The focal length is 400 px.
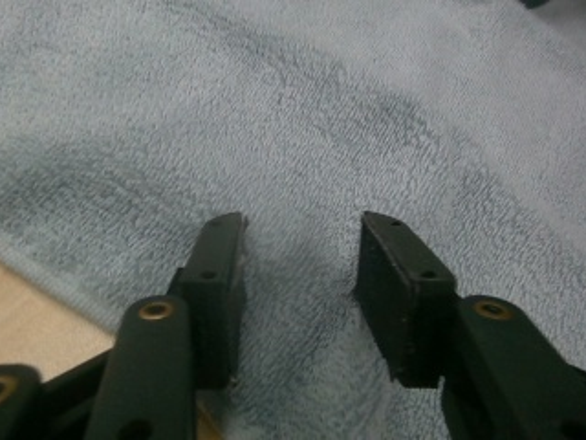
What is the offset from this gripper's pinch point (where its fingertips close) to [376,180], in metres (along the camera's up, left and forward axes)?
(0.021, -0.027, 0.025)

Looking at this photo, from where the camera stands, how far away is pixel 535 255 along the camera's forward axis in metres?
0.15

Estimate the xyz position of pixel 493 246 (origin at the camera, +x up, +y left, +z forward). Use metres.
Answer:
(-0.009, -0.070, 0.144)

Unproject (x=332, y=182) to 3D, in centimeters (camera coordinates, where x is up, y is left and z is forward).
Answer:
(1.2, -1.3, 13.1)

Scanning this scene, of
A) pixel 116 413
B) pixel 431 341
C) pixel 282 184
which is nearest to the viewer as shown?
pixel 116 413

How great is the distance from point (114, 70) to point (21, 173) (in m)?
0.05

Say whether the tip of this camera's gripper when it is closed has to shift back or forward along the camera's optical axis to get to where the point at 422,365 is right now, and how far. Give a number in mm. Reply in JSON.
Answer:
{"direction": "back", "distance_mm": 37}

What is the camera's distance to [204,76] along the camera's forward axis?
140 millimetres

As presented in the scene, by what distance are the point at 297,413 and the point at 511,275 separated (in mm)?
91

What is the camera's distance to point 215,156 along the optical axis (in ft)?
0.40

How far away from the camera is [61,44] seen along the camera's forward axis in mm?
124

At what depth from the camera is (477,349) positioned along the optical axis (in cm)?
6.2

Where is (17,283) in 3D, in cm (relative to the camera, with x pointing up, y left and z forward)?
(-1.4, 6.2, 8.5)

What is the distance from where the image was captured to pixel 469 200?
0.15 meters

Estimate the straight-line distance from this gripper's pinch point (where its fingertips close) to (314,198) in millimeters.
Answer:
18

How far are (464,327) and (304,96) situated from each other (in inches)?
4.22

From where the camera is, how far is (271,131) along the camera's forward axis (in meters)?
0.14

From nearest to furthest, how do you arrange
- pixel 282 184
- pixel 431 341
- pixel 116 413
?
1. pixel 116 413
2. pixel 431 341
3. pixel 282 184

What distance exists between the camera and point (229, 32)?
0.15m

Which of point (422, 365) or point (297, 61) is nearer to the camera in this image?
point (422, 365)

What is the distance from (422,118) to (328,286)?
94mm

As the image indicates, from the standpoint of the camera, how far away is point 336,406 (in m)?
0.09

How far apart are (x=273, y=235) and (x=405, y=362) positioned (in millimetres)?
50

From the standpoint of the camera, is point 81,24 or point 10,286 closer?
point 10,286

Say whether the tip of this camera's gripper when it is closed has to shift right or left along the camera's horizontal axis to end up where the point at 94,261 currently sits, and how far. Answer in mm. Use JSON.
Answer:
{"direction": "left", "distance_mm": 49}

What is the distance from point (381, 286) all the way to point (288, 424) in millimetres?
38

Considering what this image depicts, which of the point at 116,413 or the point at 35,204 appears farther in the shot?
the point at 35,204
